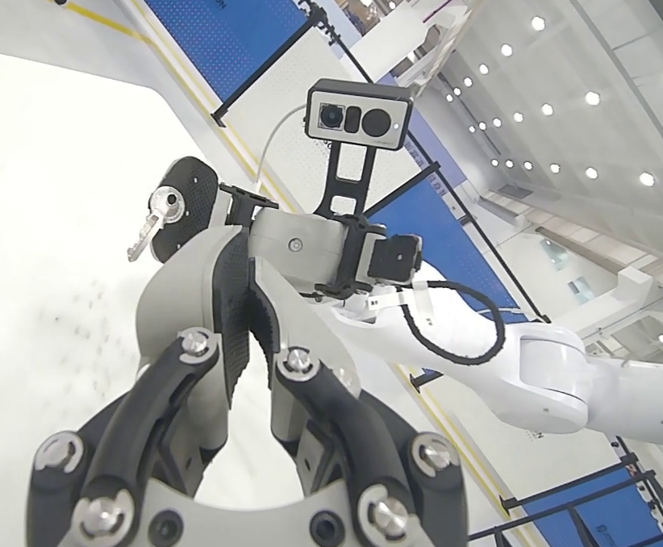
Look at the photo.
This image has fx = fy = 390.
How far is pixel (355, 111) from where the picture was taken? 9.9 in.
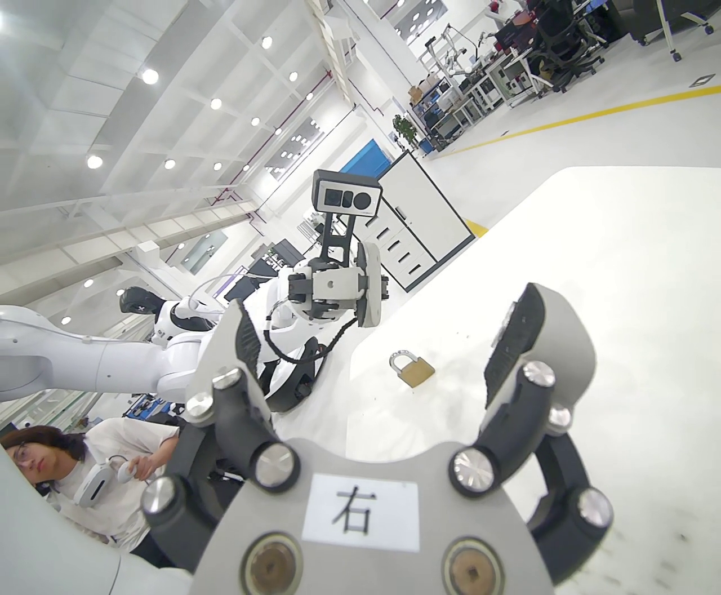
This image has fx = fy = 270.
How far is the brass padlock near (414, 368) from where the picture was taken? 14.9 in.
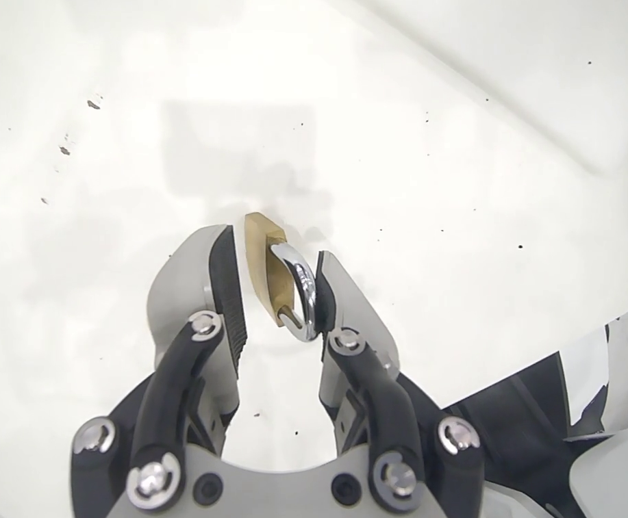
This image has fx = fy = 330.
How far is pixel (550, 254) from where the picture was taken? 8.0 in.
